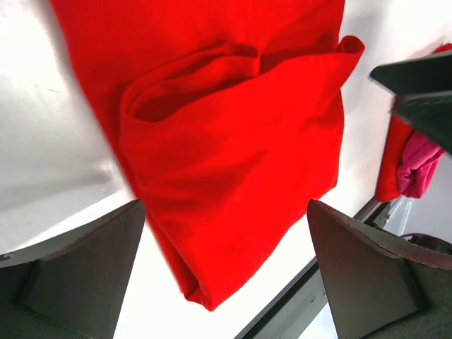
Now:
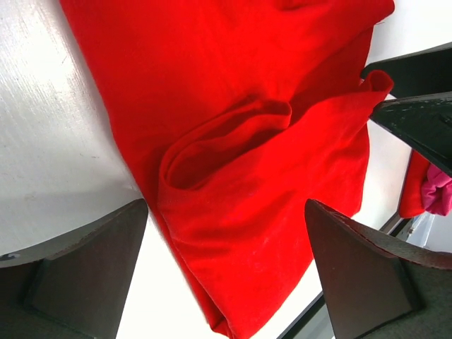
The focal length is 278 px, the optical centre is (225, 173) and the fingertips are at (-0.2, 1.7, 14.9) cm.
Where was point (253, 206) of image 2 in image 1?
[223, 160]
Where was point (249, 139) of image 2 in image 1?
[218, 84]
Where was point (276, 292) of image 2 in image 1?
[250, 257]
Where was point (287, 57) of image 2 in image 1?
[258, 8]
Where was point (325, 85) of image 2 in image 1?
[299, 45]
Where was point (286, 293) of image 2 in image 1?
[261, 259]
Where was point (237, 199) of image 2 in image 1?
[206, 148]
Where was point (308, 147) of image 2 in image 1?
[281, 106]
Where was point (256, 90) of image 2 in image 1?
[225, 37]
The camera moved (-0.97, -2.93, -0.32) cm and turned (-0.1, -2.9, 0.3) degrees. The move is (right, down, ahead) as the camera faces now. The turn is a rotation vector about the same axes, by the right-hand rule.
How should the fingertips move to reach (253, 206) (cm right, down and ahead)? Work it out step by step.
In image 1: (223, 160)
Lens distortion: small
With the camera's turn undone = (223, 160) rotated by (0.1, 2.9, -0.3) degrees = (237, 159)
Shift in y = 159 - 206 = -47 px
Pixels from centre = 159 - 173 = -14 px
Depth = (focal length * move down - pixels from centre * move ahead) / shift = (278 * (-2.93) - (-14) * (-0.32)) / (-47) = (-814.54 - 4.48) / (-47) = -819.02 / (-47) = 17.4 cm
Right of the camera = (x - centre x) * depth / focal length = (253 - 225) * 17.4 / 278 = 1.8 cm
Down from the camera = (y - centre y) * depth / focal length = (206 - 173) * 17.4 / 278 = 2.1 cm
From the fingertips = (right, down, depth) - fingertips = (1.8, 2.1, 17.4) - (-0.2, 1.7, 14.9) = (2.0, 0.4, 2.5) cm
If I closed now, would that point be between the fingertips? no
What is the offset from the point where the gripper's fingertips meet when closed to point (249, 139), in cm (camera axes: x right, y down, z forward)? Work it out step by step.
In image 1: (218, 84)
Lens distortion: small
With the camera's turn undone = (218, 84) rotated by (0.1, 2.9, -0.3) degrees = (232, 83)
Shift in y = 83 - 139 = -56 px
Pixels from centre = 83 - 173 = -90 px
Depth = (focal length * move down - pixels from centre * move ahead) / shift = (278 * (-2.93) - (-90) * (-0.32)) / (-56) = (-814.54 - 28.8) / (-56) = -843.34 / (-56) = 15.1 cm
Right of the camera = (x - centre x) * depth / focal length = (249 - 225) * 15.1 / 278 = 1.3 cm
Down from the camera = (y - centre y) * depth / focal length = (139 - 173) * 15.1 / 278 = -1.8 cm
From the fingertips = (right, down, depth) - fingertips = (1.3, -1.8, 15.1) - (-0.2, 1.7, 14.9) = (1.5, -3.5, 0.2) cm
If I closed now, would that point be between the fingertips? no
